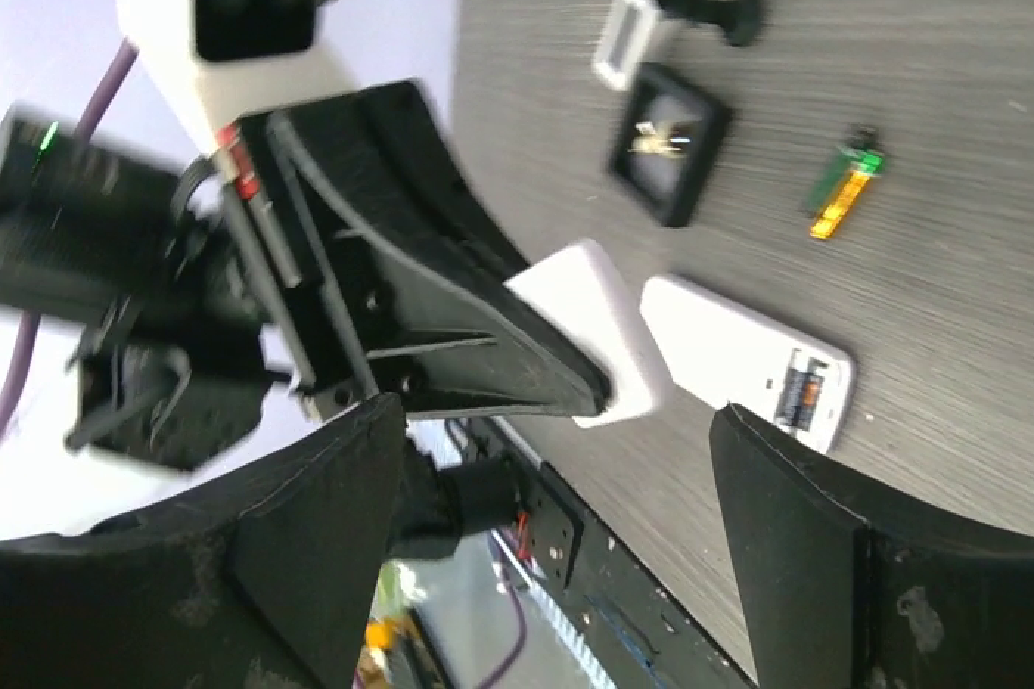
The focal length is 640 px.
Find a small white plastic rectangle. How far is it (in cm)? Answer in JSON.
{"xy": [637, 33], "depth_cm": 35.4}
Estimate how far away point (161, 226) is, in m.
0.230
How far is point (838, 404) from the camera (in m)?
0.279
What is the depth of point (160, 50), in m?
0.190
